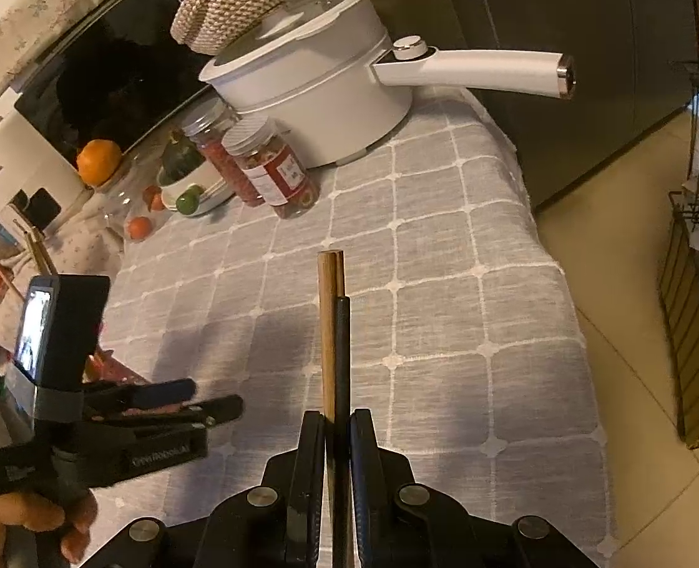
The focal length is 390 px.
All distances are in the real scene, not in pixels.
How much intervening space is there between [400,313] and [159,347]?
29.1cm

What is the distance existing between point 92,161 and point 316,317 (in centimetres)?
45.0

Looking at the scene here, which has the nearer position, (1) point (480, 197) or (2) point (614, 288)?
(1) point (480, 197)

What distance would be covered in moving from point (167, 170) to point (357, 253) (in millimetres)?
349

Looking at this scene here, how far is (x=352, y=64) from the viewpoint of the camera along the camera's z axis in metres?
0.362

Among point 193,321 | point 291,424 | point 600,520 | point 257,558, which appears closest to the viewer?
point 257,558

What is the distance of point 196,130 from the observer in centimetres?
39.5

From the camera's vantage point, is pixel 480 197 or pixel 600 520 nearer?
pixel 600 520

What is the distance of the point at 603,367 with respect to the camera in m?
0.473

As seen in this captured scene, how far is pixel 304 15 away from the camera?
370mm

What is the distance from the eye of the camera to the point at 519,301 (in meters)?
0.264

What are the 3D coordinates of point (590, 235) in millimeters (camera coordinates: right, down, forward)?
(439, -100, 603)

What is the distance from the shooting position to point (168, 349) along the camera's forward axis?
40.2 centimetres

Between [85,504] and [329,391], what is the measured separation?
0.164 meters

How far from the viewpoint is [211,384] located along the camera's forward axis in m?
0.346

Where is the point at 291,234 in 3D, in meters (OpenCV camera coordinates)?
(-0.065, -0.056, 0.423)

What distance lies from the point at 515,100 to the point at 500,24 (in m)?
0.133

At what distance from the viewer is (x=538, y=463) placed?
19.3 cm

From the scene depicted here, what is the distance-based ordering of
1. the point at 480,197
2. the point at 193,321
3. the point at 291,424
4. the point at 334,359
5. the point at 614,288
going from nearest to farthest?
the point at 334,359 → the point at 291,424 → the point at 480,197 → the point at 193,321 → the point at 614,288

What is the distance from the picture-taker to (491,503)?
0.624 feet

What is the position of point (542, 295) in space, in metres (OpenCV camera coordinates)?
(0.142, 0.006, 0.258)

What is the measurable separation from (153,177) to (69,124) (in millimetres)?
200
